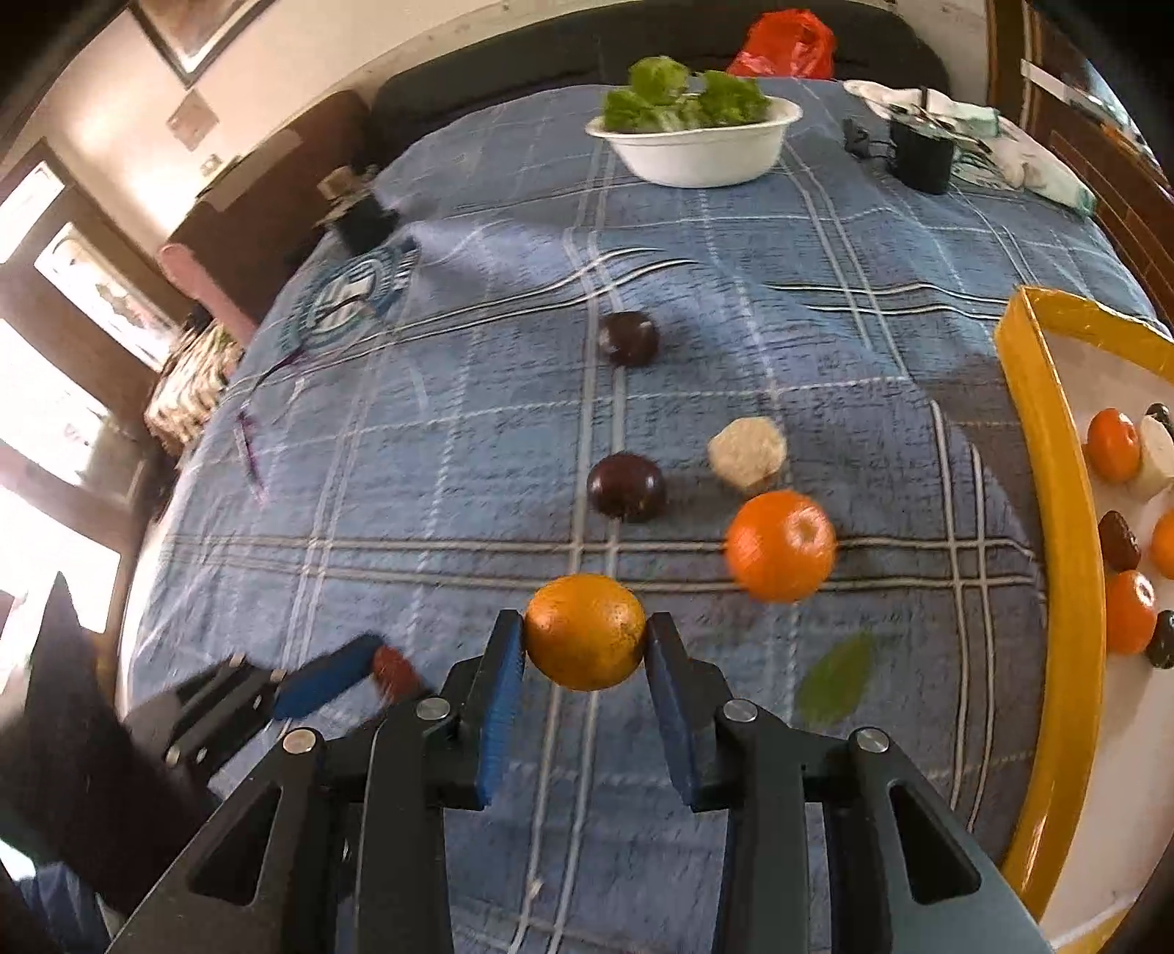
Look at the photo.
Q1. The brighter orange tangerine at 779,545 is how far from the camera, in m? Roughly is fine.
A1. 0.13 metres

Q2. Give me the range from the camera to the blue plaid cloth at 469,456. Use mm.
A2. 212 millimetres

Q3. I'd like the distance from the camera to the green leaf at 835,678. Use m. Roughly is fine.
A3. 0.13 metres

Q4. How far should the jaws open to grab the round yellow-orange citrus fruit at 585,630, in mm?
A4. 31 millimetres

